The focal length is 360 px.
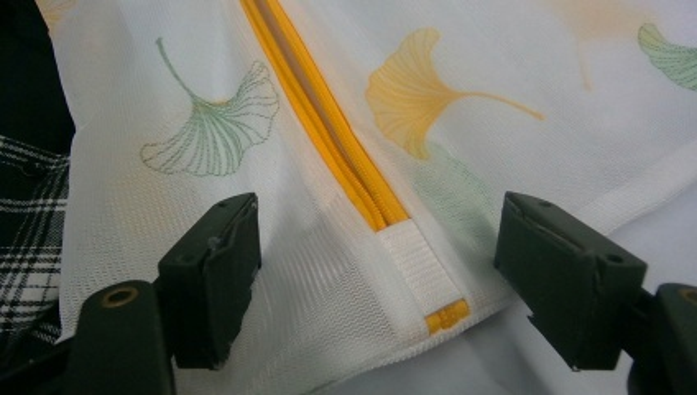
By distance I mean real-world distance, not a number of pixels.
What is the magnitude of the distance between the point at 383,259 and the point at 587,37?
0.128 m

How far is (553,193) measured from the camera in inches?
4.31

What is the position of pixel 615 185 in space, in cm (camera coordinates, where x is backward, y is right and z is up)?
(-11.2, 8.4, 0.4)

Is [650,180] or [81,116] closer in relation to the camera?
[650,180]

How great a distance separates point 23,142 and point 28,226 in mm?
50

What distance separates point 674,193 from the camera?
11.1cm

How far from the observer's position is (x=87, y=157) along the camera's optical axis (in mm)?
125

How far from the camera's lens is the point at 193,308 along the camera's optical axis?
6.2cm

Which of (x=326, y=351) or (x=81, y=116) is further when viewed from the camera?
(x=81, y=116)

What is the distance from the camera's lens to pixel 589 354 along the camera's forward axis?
0.203ft

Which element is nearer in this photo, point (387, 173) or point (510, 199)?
point (510, 199)

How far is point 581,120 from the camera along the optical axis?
0.402 ft

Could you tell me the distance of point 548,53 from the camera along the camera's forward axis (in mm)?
136

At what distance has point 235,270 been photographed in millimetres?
74

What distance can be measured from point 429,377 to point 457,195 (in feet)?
0.175

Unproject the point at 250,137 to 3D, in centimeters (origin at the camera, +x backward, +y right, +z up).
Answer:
(-12.1, -3.3, 2.0)

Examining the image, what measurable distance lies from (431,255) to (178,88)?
0.358ft

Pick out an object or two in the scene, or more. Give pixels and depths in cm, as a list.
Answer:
- zipper [313, 106]: 12.5 cm
